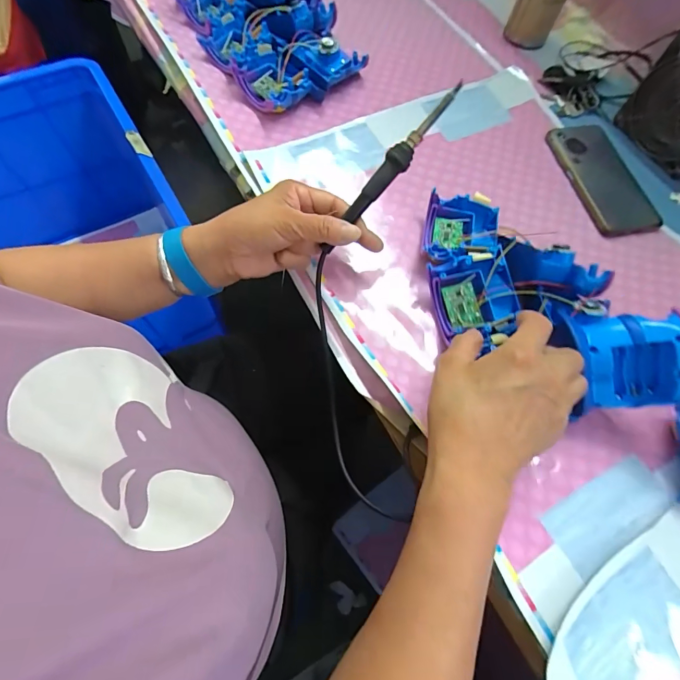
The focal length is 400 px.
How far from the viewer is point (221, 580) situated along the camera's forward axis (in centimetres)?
22.0

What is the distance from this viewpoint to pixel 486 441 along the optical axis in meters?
0.254

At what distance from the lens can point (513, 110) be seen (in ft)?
1.710

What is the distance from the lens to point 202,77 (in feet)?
1.659

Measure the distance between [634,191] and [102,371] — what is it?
0.598 m

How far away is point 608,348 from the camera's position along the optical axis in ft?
1.004

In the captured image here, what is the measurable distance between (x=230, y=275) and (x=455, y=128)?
1.219 feet

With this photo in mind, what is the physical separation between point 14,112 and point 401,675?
35.83 inches

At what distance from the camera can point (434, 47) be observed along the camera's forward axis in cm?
56.4

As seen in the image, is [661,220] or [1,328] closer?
[1,328]

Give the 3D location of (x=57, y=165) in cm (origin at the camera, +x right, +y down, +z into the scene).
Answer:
(-53.1, -33.0, 73.5)

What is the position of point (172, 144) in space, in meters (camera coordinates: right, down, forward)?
(-0.605, -0.710, 1.415)

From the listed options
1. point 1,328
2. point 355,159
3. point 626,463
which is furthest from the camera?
point 355,159

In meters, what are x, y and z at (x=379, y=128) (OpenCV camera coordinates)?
(0.052, -0.277, 0.510)

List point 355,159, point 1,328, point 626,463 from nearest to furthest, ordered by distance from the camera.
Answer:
point 1,328 < point 626,463 < point 355,159

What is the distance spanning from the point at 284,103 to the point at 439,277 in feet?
0.961

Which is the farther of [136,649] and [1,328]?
[1,328]

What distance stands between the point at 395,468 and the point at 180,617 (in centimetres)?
60.1

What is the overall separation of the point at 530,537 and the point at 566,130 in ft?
1.580

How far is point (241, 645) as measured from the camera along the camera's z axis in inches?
8.80

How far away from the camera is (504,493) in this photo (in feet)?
0.835

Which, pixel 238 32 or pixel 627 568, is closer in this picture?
pixel 627 568

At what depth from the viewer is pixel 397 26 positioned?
0.568m
